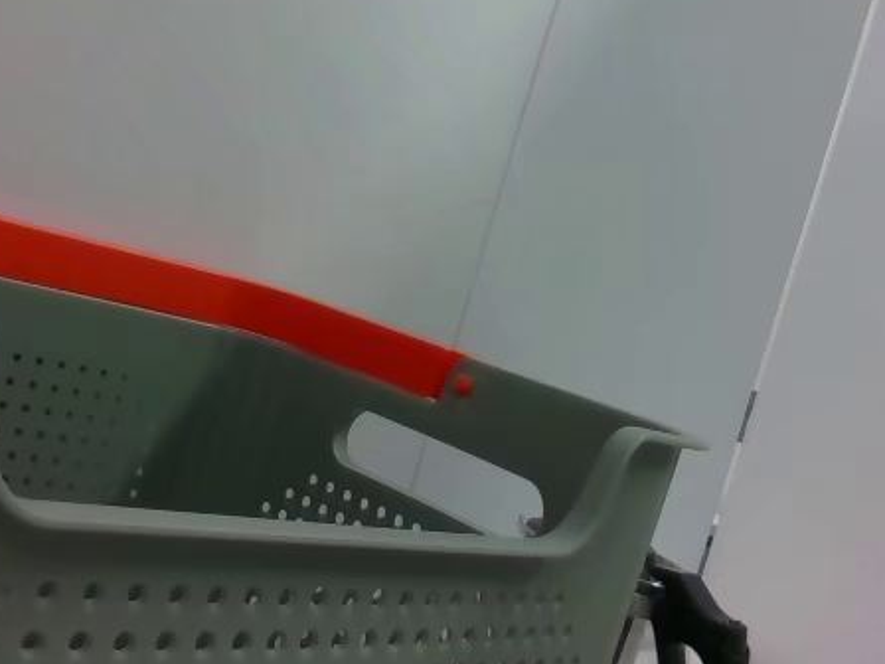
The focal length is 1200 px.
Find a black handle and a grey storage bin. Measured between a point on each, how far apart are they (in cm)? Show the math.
Black handle: pixel (686, 613), depth ≈ 55.0 cm
Grey storage bin: pixel (4, 495), depth ≈ 21.6 cm
Offset across the image ≈ 24.8 cm
Depth offset = 55.0 − 21.6 = 33.4 cm
Straight-line distance = √(offset across the image² + depth offset²) = √(24.8² + 33.4²) = 41.6 cm
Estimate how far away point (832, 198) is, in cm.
94.0
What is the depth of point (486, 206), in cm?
68.9
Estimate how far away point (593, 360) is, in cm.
79.8
